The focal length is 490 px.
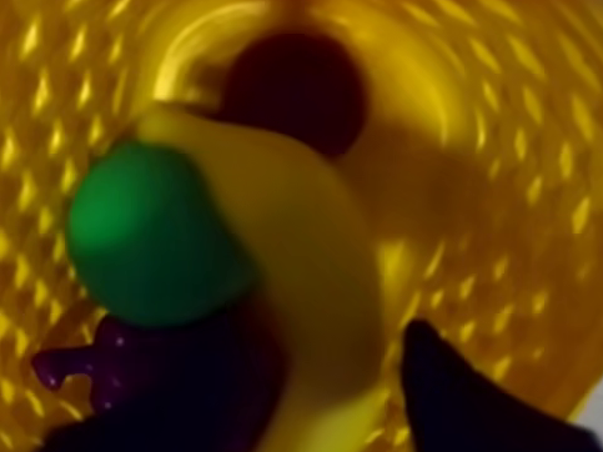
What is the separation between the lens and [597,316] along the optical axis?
0.405ft

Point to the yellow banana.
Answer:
[311,256]

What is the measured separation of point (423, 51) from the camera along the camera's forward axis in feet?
0.52

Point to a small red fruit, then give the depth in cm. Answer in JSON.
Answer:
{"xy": [299, 86], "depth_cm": 15.9}

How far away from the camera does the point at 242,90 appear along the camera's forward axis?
0.517 ft

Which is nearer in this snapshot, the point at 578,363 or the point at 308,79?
the point at 578,363

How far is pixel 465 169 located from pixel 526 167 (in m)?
0.03

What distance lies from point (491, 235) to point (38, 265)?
6.15 inches

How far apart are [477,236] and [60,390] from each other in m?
0.17

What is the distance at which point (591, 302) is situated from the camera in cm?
12.7

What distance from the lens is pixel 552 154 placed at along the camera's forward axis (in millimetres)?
138

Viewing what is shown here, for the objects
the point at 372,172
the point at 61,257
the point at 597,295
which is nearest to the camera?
the point at 597,295

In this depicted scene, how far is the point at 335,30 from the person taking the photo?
0.513 ft

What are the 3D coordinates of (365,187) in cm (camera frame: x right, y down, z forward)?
(2.4, -1.4, 18.0)

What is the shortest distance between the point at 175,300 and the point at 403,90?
0.353 ft

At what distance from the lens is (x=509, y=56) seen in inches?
4.94

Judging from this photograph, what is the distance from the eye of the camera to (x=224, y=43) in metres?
0.15

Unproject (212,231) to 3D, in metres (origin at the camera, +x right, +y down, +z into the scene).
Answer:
(-0.024, 0.001, 0.128)

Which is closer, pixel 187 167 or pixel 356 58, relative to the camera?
pixel 187 167

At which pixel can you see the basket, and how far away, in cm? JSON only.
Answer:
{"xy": [553, 181], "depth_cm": 14.0}

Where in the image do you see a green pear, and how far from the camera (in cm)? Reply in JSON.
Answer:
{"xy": [149, 237], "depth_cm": 12.6}
